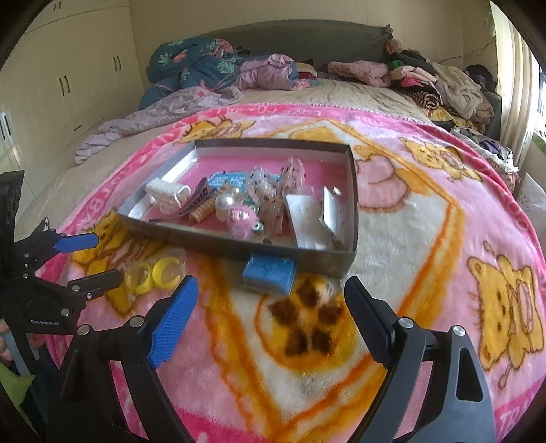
depth at the surface at (301, 230) (mm) = 208
the small blue box at (269, 274) z-depth (mm) = 173
depth offset the surface at (406, 217) relative to the surface at (310, 290) (mm) = 50
